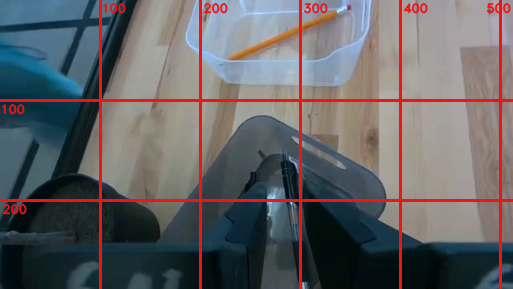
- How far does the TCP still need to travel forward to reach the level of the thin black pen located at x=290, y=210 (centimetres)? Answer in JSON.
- {"value_cm": 14.7}
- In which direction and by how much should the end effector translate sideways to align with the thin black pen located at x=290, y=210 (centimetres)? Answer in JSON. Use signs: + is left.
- {"left_cm": -2.4}
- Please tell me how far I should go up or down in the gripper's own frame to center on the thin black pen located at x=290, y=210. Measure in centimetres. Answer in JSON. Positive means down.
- {"down_cm": 10.6}
